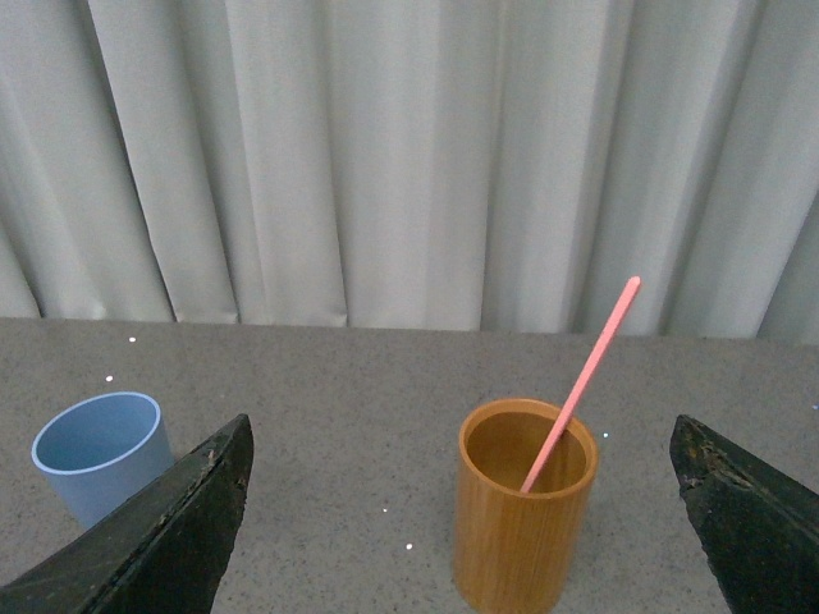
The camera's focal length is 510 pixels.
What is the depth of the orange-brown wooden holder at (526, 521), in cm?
30.5
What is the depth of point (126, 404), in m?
0.38
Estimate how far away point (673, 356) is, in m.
0.60
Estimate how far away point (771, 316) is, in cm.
66.3
